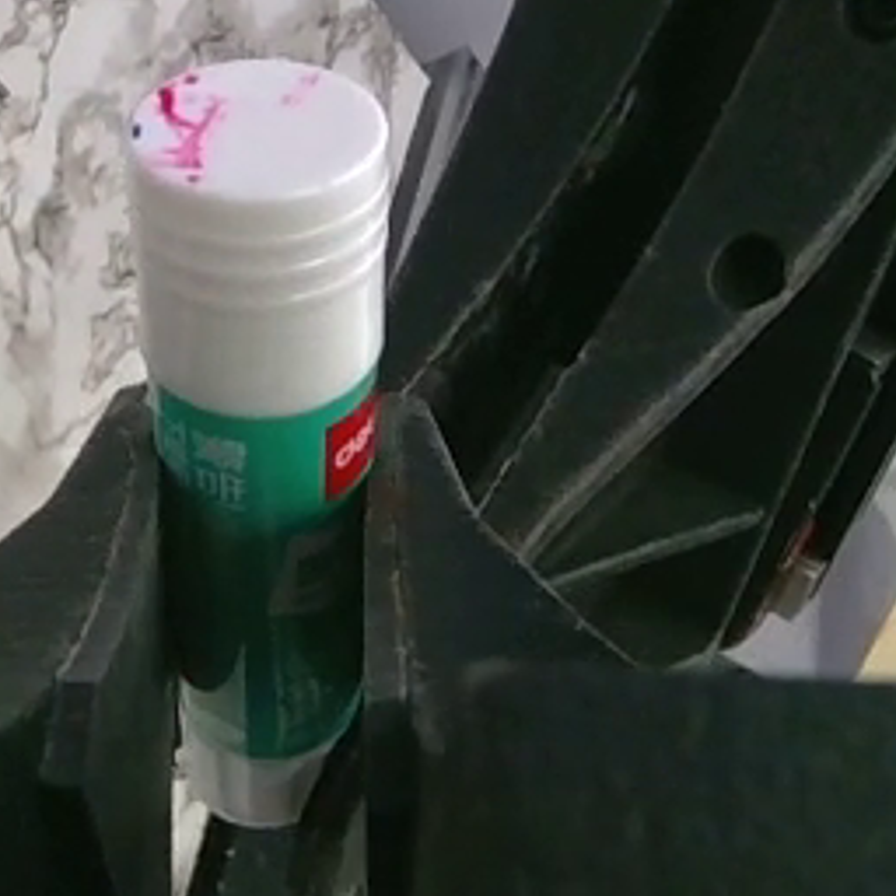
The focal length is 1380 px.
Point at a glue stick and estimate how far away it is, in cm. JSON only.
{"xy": [257, 155], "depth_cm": 10.0}
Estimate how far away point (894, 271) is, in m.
0.19
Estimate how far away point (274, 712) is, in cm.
12.8
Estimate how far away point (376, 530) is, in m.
0.10
